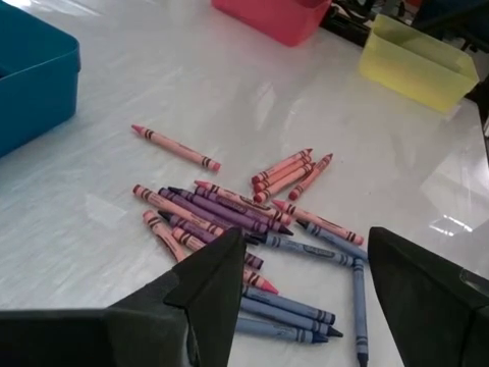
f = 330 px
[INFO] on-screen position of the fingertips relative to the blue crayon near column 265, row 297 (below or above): above
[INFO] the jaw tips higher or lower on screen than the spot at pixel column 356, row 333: higher
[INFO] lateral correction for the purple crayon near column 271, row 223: left by 1.4 cm
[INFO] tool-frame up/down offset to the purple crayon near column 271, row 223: down by 7.1 cm
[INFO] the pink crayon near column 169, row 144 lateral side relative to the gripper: left
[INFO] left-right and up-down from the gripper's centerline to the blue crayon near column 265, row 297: left by 1.8 cm, down by 9.9 cm
